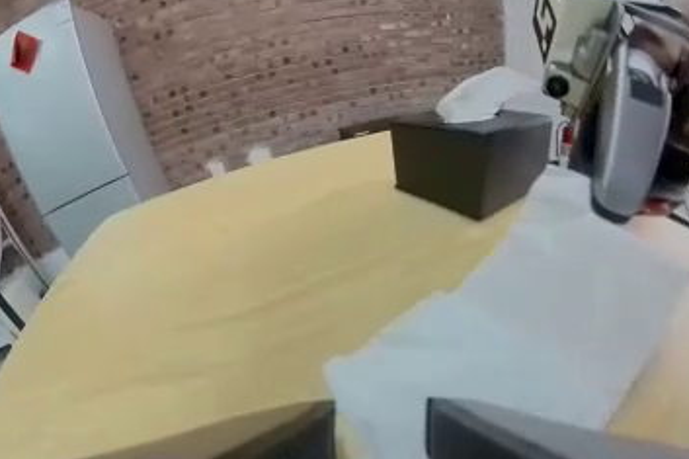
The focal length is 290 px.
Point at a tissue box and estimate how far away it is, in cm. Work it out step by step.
Location: (471, 161)
Endpoints: (470, 122), (473, 218)
Size in pixels = √((473 - 470)² + (218 - 122)²) = 96 px
Real size ≈ 7.4 cm
Distance = focal length · real size / size in pixels = 290 · 7.4 / 96 = 22.4 cm
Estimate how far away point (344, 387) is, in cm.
12.9
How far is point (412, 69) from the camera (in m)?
1.831
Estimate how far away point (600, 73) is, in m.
0.145
